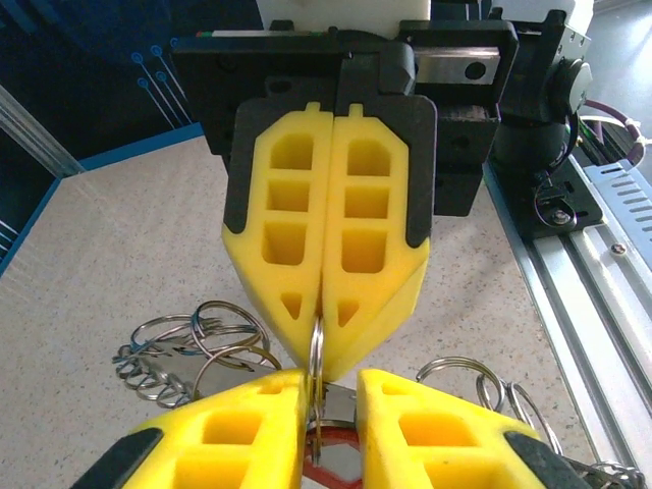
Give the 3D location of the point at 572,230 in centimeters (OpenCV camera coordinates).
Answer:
(21.8, -1.2, 34.8)

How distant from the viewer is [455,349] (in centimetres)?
32.0

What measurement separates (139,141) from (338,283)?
781 mm

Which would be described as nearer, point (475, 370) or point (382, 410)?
point (382, 410)

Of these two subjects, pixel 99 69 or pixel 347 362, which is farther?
pixel 99 69

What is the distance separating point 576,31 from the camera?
0.958ft

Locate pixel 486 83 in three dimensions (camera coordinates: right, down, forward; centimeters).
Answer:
(5.0, -5.0, 12.2)

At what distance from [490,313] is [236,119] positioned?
29.2cm

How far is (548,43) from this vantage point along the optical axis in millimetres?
286

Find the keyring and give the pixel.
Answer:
(317, 351)

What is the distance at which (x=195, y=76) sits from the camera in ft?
0.385

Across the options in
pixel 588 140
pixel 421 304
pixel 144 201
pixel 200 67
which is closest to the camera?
pixel 200 67

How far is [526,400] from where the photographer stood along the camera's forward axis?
0.281 m

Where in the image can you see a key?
(345, 460)

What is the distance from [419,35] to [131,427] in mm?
403

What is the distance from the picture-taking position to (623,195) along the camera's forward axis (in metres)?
0.357

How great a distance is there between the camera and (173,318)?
43.3cm

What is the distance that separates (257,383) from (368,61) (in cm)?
8.4

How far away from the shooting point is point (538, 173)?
0.384 metres
